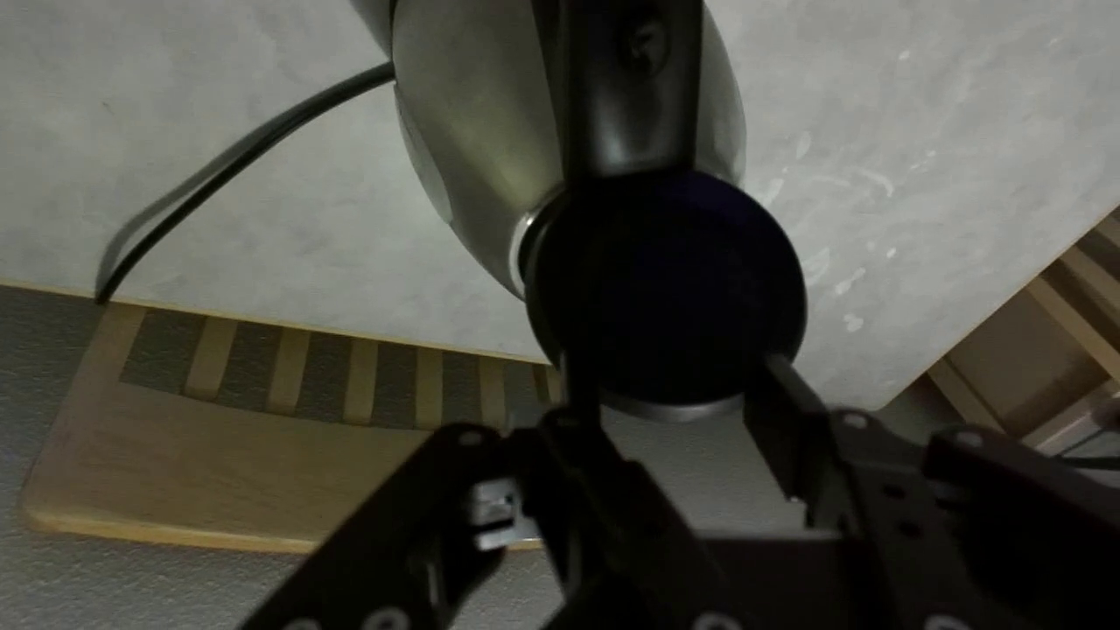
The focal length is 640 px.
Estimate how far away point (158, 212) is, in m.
0.434
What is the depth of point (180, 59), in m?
0.368
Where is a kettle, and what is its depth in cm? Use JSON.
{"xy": [573, 121], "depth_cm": 19.7}
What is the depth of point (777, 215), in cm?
55.6
